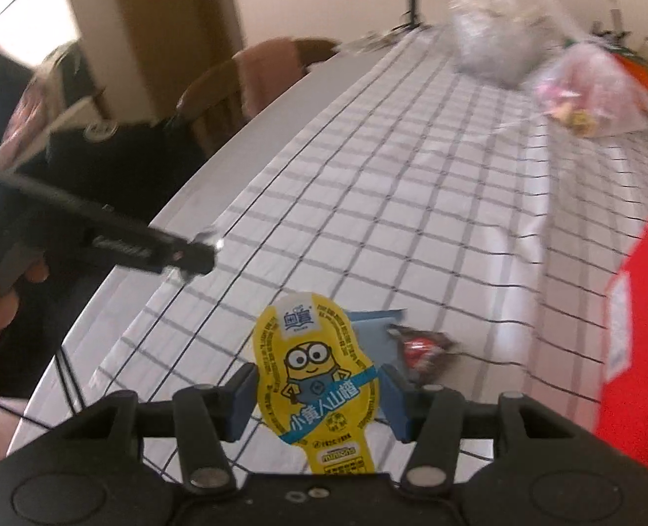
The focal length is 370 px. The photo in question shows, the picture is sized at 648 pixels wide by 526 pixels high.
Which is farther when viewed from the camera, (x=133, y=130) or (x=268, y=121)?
(x=133, y=130)

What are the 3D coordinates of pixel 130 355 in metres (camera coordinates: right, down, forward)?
(-0.181, 0.084, 0.302)

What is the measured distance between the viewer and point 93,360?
0.991 feet

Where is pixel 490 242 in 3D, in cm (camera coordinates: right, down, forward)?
(16.7, -2.3, 34.5)

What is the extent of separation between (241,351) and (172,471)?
117 millimetres

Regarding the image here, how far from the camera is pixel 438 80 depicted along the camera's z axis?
620 millimetres

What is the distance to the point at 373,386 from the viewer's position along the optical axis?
0.14 metres

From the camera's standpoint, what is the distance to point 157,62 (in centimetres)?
187.5

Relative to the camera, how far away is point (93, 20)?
1334mm

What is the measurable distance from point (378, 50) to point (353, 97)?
28.9 cm

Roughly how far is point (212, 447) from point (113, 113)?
7.173 feet

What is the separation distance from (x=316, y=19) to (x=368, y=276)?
3.399 feet

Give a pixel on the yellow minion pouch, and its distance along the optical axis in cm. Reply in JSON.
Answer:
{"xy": [315, 379], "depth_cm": 13.6}

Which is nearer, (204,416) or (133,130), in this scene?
(204,416)

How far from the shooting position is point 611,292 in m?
0.27

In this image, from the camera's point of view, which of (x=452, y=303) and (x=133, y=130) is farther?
(x=133, y=130)

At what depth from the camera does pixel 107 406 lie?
73mm

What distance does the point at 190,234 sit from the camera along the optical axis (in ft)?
1.31
